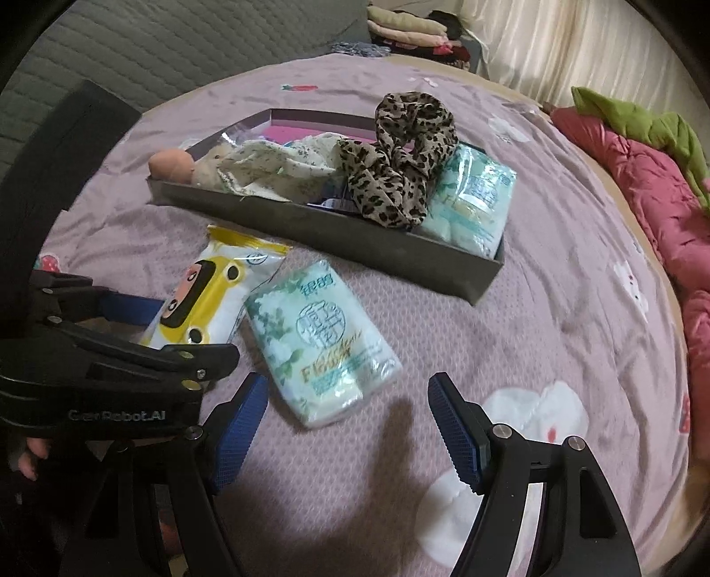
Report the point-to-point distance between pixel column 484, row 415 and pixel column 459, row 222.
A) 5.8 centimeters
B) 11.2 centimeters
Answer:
B
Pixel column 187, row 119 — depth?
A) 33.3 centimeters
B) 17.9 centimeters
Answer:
A
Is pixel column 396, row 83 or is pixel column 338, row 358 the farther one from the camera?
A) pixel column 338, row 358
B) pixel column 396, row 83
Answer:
B
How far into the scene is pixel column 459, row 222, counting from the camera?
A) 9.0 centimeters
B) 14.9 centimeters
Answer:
B
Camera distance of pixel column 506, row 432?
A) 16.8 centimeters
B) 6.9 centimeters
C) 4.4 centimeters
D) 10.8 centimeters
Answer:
B
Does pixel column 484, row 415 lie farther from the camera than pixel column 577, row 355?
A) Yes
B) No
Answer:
B
